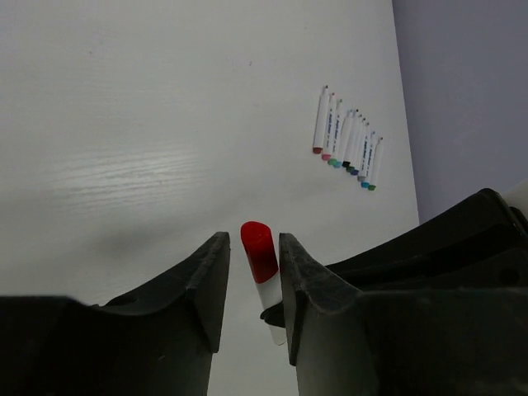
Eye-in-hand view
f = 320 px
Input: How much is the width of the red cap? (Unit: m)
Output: 0.012
